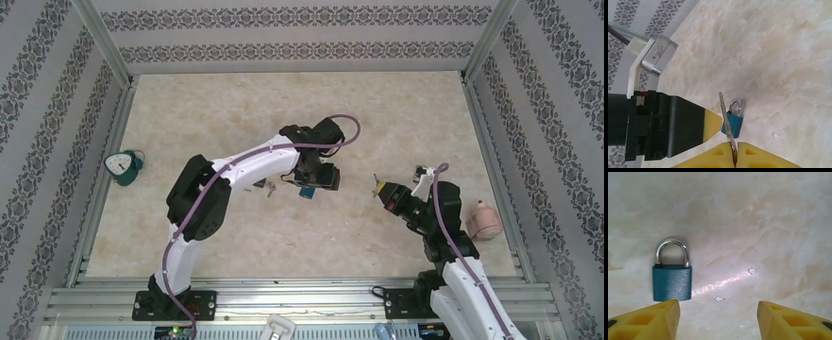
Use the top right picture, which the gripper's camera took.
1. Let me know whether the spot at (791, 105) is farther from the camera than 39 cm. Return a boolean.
False
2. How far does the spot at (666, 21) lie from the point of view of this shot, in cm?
Depth: 82.2 cm.
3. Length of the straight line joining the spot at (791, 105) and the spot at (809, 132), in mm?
About 41 mm.
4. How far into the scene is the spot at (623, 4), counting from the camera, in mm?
The camera is 753 mm from the spot at (623, 4).
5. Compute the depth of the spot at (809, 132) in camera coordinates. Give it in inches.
Close to 7.8 in.
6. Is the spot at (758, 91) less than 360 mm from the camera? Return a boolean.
True
